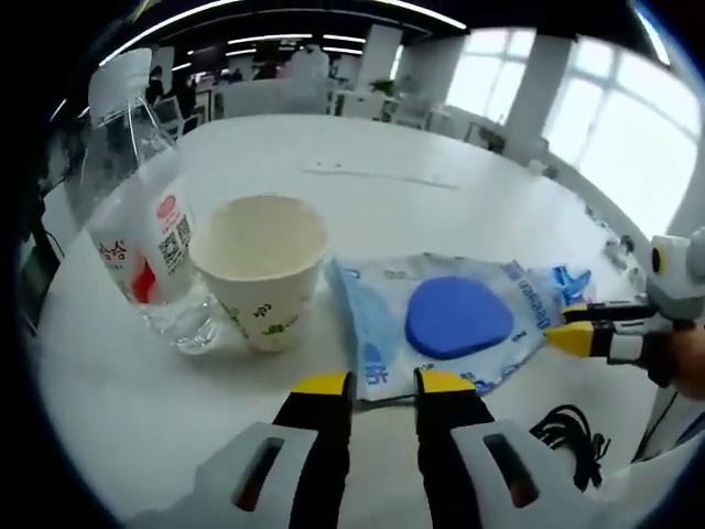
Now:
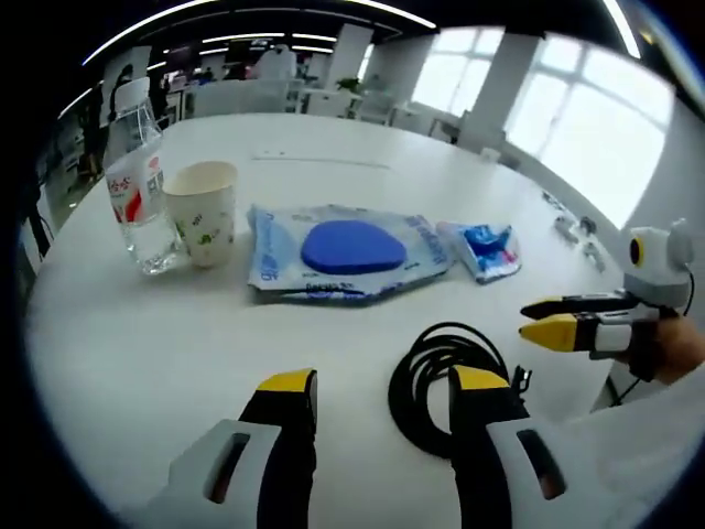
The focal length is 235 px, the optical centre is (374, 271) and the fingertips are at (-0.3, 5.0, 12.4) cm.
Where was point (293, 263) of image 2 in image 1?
[400, 351]
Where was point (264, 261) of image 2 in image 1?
[367, 355]
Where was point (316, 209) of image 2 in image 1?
[411, 261]
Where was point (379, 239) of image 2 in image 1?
[486, 303]
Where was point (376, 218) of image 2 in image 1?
[474, 270]
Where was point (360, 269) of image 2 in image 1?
[474, 349]
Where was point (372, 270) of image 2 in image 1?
[484, 347]
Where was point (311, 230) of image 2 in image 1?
[412, 296]
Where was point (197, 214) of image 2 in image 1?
[263, 304]
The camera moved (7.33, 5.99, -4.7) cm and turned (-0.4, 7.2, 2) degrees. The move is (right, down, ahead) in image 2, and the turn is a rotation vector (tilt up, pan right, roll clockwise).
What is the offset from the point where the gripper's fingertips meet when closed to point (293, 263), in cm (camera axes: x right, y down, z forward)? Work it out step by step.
In image 1: (400, 351)
Lens distortion: small
With the camera's turn undone = (400, 351) rotated by (0.4, -7.2, -2) degrees = (373, 348)
Shift in y = 348 - 263 = 85 px
Pixels from centre = 348 - 271 = 77 px
Depth = (focal length * move down - pixels from centre * move ahead) / shift = (235 * 5.99 - 77 * (-4.7)) / 85 = (1407.65 - (-361.9)) / 85 = 1769.55 / 85 = 20.8 cm
Right of the camera ~ -7.5 cm
Down from the camera ~ -0.7 cm
From the fingertips = (right, down, depth) - fingertips = (-7.5, -0.7, 20.8) - (-0.3, 5.0, 12.4) = (-7.2, -5.7, 8.4) cm
Between the fingers? no
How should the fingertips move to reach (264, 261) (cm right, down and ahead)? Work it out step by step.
In image 1: (367, 355)
Lens distortion: small
With the camera's turn undone = (367, 355) rotated by (0.4, -7.2, -2) degrees = (340, 355)
Shift in y = 355 - 261 = 94 px
Pixels from centre = 355 - 271 = 84 px
Depth = (focal length * move down - pixels from centre * move ahead) / shift = (235 * 5.99 - 84 * (-4.7)) / 94 = (1407.65 - (-394.8)) / 94 = 1802.45 / 94 = 19.2 cm
Right of the camera ~ -9.8 cm
Down from the camera ~ -0.9 cm
From the fingertips = (right, down, depth) - fingertips = (-9.8, -0.9, 19.2) - (-0.3, 5.0, 12.4) = (-9.5, -5.9, 6.8) cm
Between the fingers? no
